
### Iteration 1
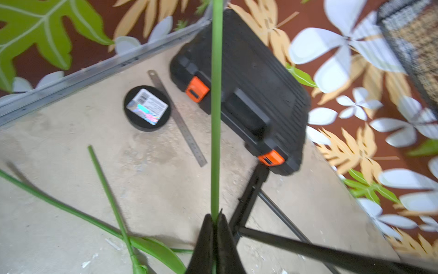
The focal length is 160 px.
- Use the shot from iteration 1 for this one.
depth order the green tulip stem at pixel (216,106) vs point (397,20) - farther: point (397,20)

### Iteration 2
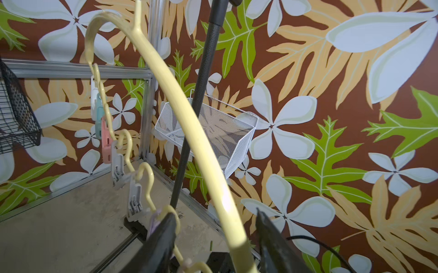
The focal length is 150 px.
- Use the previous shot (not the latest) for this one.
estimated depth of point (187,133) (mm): 329

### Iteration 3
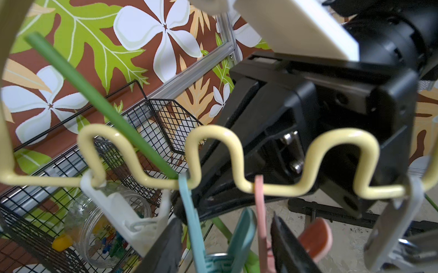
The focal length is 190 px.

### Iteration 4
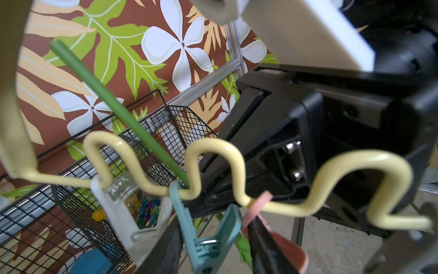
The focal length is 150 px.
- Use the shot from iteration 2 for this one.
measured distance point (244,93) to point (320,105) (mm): 189
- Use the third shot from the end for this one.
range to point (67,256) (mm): 396
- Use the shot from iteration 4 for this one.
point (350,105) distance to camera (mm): 62
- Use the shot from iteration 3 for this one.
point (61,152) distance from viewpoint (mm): 296
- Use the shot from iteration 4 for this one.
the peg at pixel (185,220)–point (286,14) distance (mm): 98
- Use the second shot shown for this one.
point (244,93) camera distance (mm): 446
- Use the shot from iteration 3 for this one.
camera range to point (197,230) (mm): 91
